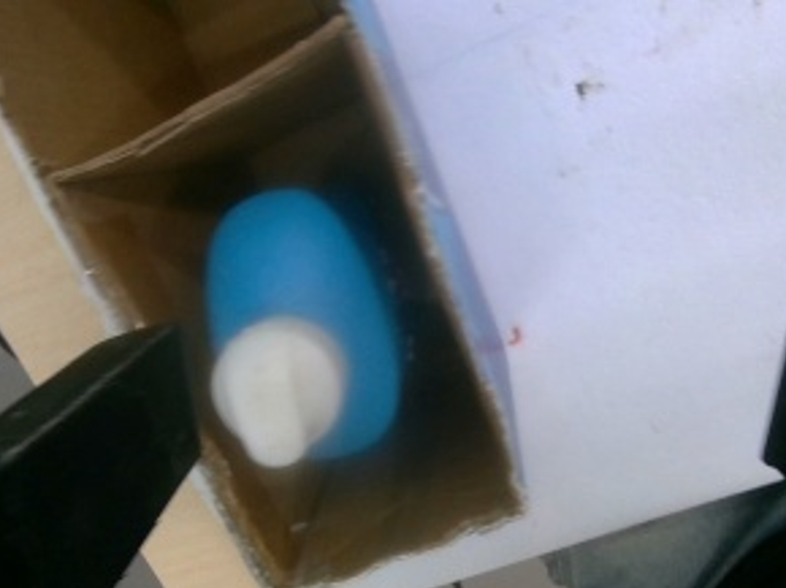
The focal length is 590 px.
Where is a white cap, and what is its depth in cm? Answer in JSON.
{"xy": [283, 369], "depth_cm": 13.8}
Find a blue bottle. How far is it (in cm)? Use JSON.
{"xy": [302, 318], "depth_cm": 15.9}
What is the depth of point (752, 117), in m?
0.299
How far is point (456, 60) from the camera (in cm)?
30.0
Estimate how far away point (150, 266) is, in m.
0.194
